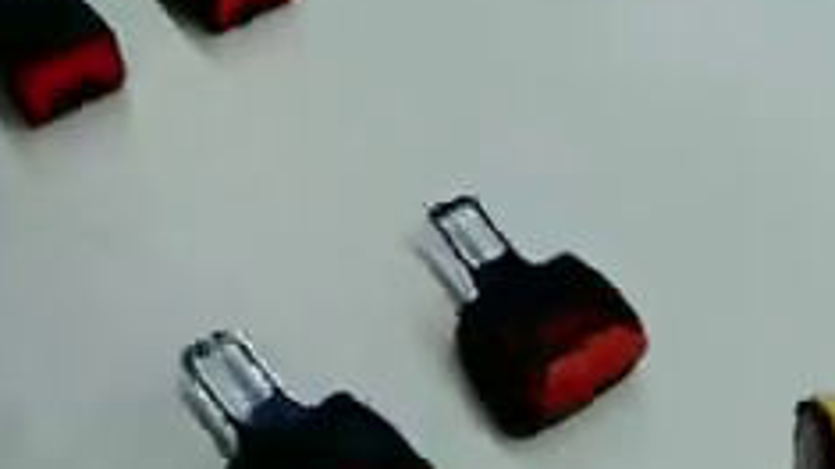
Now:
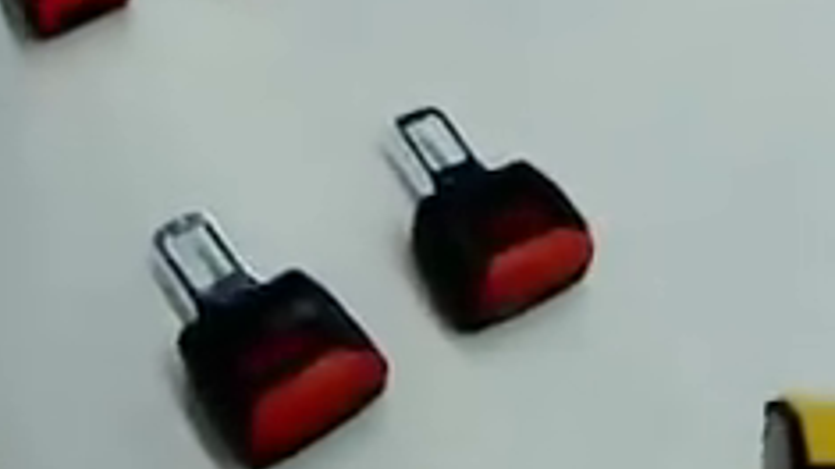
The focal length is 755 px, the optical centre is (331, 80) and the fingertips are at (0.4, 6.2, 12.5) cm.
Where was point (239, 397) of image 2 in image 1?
out of view
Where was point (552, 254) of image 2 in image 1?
[608, 353]
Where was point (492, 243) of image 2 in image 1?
[546, 348]
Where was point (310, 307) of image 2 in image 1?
[363, 433]
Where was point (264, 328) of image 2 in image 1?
[316, 459]
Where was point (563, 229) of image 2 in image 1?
[618, 326]
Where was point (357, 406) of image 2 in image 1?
out of view
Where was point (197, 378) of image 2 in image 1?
out of view
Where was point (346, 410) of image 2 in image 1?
out of view
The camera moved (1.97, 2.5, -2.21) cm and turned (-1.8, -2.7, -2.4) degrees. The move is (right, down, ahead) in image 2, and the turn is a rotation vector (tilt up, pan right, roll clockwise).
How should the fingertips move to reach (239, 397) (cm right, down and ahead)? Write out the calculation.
Same point in image 1: out of view, so can't triangulate
Estimated depth ≈ 19.4 cm
Right of the camera ≈ -2.5 cm
Down from the camera ≈ 8.8 cm
From the fingertips = (right, down, depth) - fingertips = (-2.5, 8.8, 19.4) - (0.4, 6.2, 12.5) = (-2.9, 2.6, 6.9) cm
If I closed now, would that point be between the fingertips? no
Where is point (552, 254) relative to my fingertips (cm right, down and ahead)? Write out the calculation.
Same point in image 1: (608, 353)
Lens distortion: too large to triangulate
Estimated depth ≈ 23.0 cm
Right of the camera ≈ 7.1 cm
Down from the camera ≈ 5.6 cm
From the fingertips = (right, down, depth) - fingertips = (7.1, 5.6, 23.0) - (0.4, 6.2, 12.5) = (6.7, -0.6, 10.5) cm
If I closed now, would that point be between the fingertips? no
